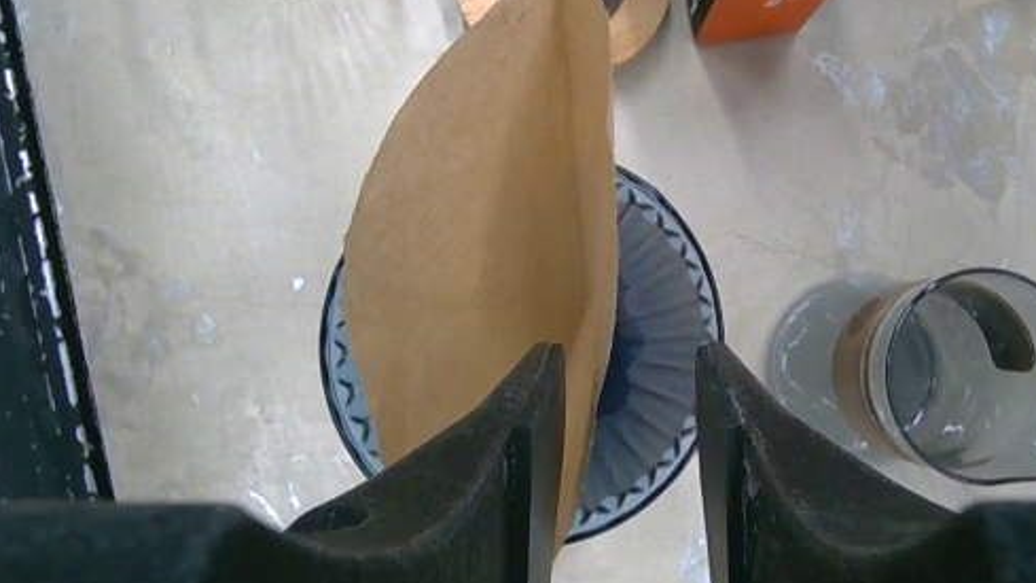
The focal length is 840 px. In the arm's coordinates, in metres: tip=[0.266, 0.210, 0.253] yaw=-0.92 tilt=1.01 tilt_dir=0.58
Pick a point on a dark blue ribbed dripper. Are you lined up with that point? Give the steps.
Dark blue ribbed dripper: pixel (664, 325)
Going straight down, the gripper lands at: (610, 358)
Offset right in the picture: about 0.012 m
Offset up in the picture: about 0.008 m
Picture right, in the arm's axes = (cos(yaw), sin(yaw)) = (cos(-0.92), sin(-0.92)) = (0.606, -0.796)
Picture up, in the arm's axes = (-sin(yaw), cos(yaw)) = (0.796, 0.606)
Move = offset right * picture right + offset up * picture up = 0.012 * (0.606, -0.796) + 0.008 * (0.796, 0.606) = (0.014, -0.005) m
Target = tip + move = (0.266, 0.210) + (0.014, -0.005) = (0.280, 0.205) m
Distance to move = sqrt(0.014^2 + (-0.005)^2) = 0.015 m
Lined up (within 0.02 m)? 0.015 < 0.02, so yes
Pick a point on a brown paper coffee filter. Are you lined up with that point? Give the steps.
Brown paper coffee filter: pixel (486, 238)
Going straight down, the gripper lands at: (610, 358)
Offset right in the picture: about -0.026 m
Offset up in the picture: about 0.021 m
Picture right, in the arm's axes = (cos(yaw), sin(yaw)) = (cos(-0.92), sin(-0.92)) = (0.606, -0.796)
Picture up, in the arm's axes = (-sin(yaw), cos(yaw)) = (0.796, 0.606)
Move = offset right * picture right + offset up * picture up = -0.026 * (0.606, -0.796) + 0.021 * (0.796, 0.606) = (0.001, 0.033) m
Target = tip + move = (0.266, 0.210) + (0.001, 0.033) = (0.267, 0.243) m
Distance to move = sqrt(0.001^2 + 0.033^2) = 0.033 m
Lined up (within 0.02 m)? 0.033 >= 0.02, so no
